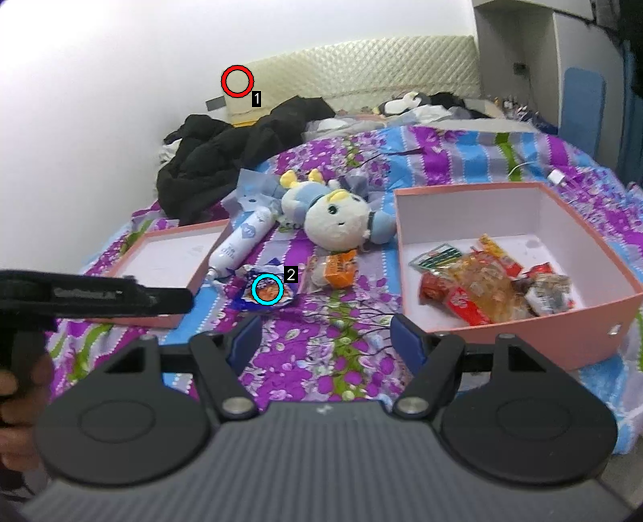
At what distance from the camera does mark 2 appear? 508 mm
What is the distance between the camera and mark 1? 1845 mm
